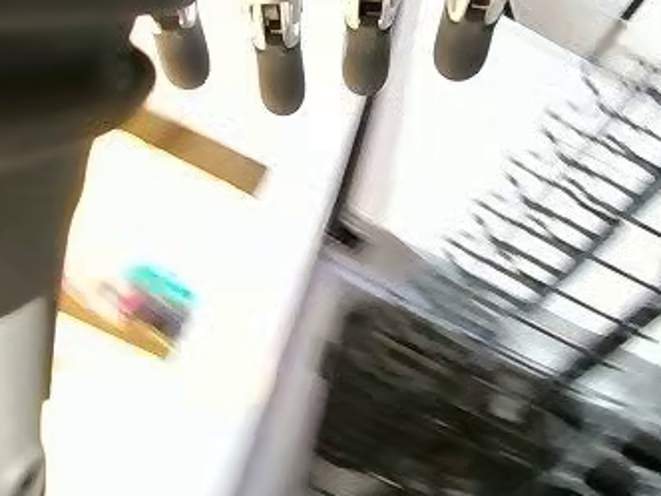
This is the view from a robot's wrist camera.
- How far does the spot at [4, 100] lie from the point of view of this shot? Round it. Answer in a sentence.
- The depth of the spot at [4, 100] is 6 centimetres.
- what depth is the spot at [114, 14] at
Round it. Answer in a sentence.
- Looking through the camera, the spot at [114, 14] is about 6 centimetres away.
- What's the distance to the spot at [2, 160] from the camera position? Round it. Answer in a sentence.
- The estimated depth of the spot at [2, 160] from the camera is 6 centimetres.
